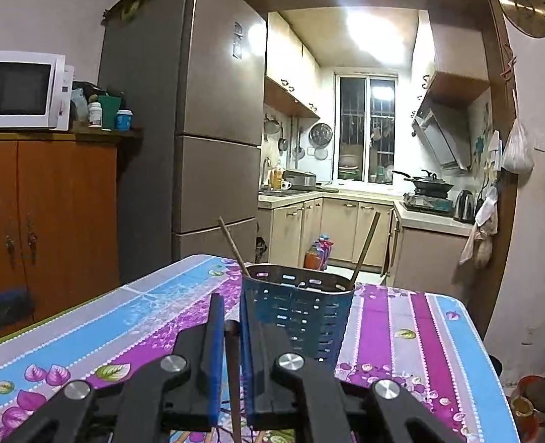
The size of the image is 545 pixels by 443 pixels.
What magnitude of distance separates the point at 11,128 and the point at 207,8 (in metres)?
0.82

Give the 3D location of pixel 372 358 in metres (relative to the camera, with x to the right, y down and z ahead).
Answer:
(0.165, 0.215, 0.443)

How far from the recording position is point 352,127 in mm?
3588

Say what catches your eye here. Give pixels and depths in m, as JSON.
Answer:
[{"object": "basket", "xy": [296, 314], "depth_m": 0.370}]

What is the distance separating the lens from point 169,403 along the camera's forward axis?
2.47 inches

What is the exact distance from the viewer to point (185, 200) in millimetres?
1041

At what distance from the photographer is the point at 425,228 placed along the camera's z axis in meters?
1.59

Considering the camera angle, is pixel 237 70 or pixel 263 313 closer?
pixel 263 313

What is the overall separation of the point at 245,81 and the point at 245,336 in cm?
135.8

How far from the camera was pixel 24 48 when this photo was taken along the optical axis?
79.9 centimetres

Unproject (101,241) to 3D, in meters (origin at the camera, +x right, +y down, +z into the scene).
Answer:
(-0.620, 0.073, 1.002)

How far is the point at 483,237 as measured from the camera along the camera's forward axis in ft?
4.23

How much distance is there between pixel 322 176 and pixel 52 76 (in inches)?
127.40

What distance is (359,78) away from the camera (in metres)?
3.43

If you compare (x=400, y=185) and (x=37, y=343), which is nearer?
(x=37, y=343)

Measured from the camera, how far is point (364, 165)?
3614mm

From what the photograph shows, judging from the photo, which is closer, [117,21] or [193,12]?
[193,12]

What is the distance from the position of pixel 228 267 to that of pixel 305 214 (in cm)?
193.2
